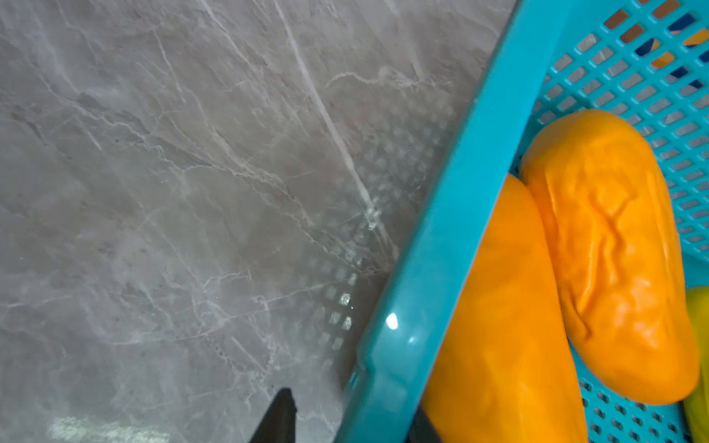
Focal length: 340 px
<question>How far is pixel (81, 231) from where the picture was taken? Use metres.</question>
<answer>0.147</answer>
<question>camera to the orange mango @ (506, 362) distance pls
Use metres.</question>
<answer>0.121</answer>
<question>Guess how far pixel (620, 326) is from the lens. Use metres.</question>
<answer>0.166</answer>
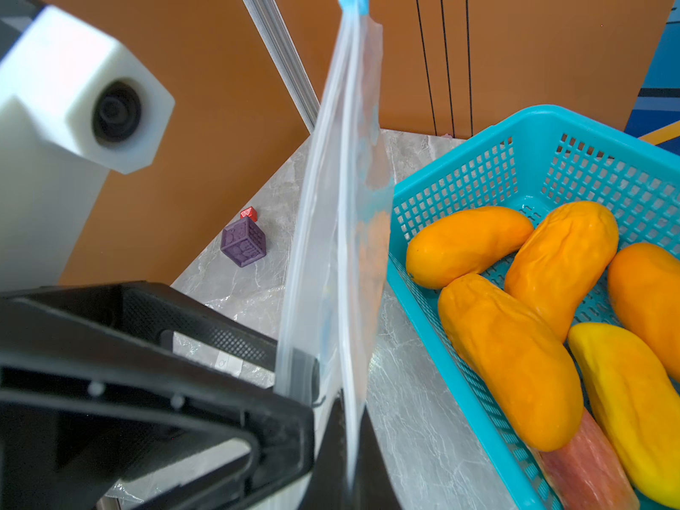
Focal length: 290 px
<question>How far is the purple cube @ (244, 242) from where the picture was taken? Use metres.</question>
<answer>0.496</answer>
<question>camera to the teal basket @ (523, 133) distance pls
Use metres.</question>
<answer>0.334</answer>
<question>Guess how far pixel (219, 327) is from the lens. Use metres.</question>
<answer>0.107</answer>
